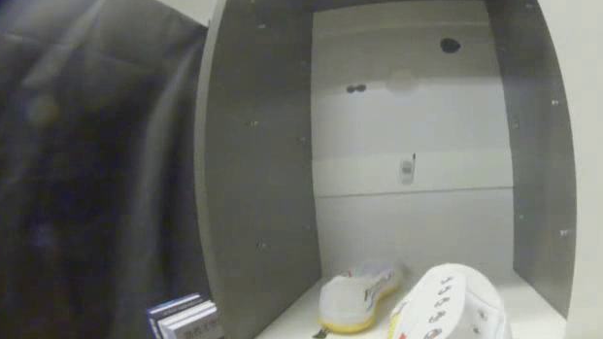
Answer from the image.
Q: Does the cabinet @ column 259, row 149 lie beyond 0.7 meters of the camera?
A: no
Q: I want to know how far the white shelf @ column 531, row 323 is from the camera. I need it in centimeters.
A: Estimated at 21.3 centimeters.
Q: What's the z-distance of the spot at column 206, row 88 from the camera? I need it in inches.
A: The depth is 11.6 inches.
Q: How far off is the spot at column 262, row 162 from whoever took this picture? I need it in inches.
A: Around 15.0 inches.
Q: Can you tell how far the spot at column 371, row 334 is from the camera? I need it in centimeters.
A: Maybe 26.5 centimeters.
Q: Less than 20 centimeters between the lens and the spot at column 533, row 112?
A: no
